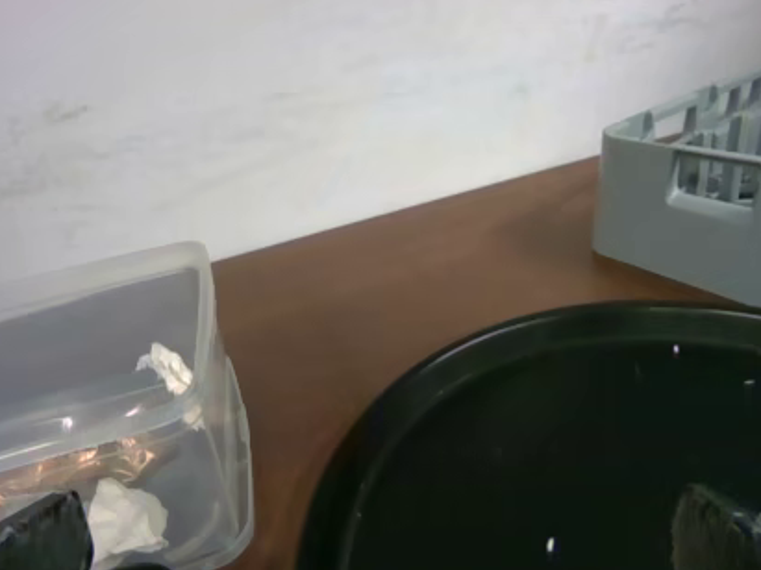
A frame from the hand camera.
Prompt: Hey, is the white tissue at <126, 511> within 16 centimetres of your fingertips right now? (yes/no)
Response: No.

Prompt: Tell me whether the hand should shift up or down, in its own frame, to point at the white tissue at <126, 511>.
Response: Down.

